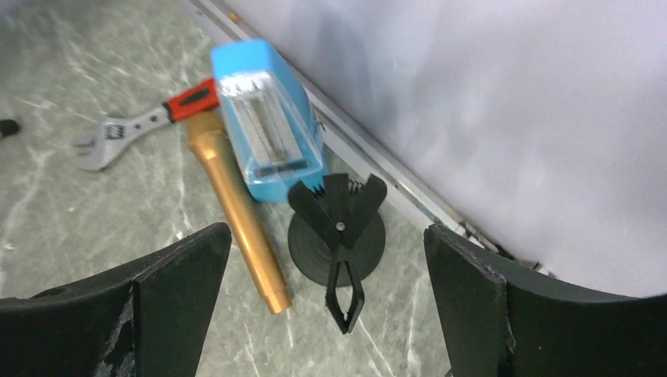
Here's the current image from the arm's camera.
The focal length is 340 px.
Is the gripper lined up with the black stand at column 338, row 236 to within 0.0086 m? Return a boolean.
false
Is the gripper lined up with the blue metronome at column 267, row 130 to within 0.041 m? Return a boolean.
false
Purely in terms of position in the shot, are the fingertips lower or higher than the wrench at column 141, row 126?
lower
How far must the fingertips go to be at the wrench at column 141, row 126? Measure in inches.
14.1 in
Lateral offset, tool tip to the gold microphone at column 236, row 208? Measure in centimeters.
left 10.6 cm
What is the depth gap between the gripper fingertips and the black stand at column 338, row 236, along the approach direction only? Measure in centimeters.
1.0 cm
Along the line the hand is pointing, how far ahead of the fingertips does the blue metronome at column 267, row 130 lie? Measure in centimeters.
12.8 cm
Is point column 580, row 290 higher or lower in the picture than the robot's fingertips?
lower
